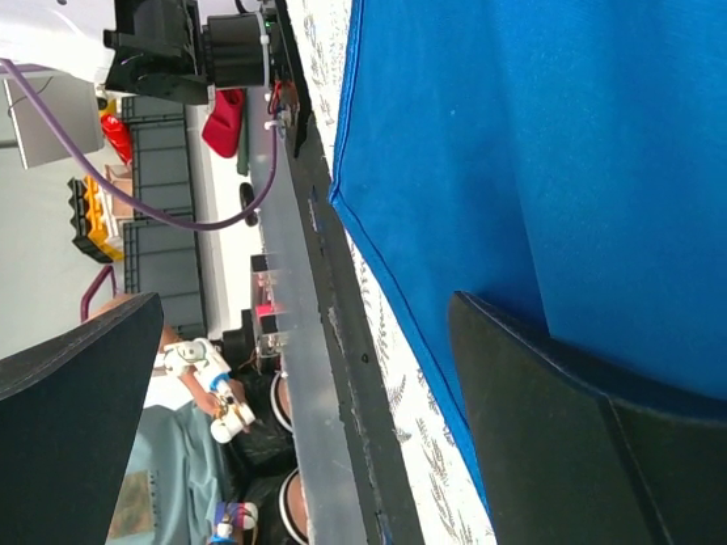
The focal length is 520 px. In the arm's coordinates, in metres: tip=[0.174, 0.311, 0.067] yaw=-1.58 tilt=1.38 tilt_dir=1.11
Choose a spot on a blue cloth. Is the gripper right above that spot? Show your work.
Blue cloth: pixel (531, 152)
Where the gripper would land: (466, 284)
Gap right in the picture ≈ 0.029 m
Gap up in the picture ≈ 0.049 m
Picture right, in the arm's axes = (cos(yaw), sin(yaw)) = (cos(-1.58), sin(-1.58)) = (-0.009, -1.000)
Picture up, in the arm's axes = (-sin(yaw), cos(yaw)) = (1.000, -0.009)
Move = gap right × picture right + gap up × picture up = 0.029 × (-0.009, -1.000) + 0.049 × (1.000, -0.009) = (0.049, -0.029) m
Goal = tip + move = (0.174, 0.311) + (0.049, -0.029) = (0.223, 0.282) m
Length of the move = √(0.049² + (-0.029)²) = 0.057 m
Lined up (within 0.02 m)? 0.057 ≥ 0.02, so no
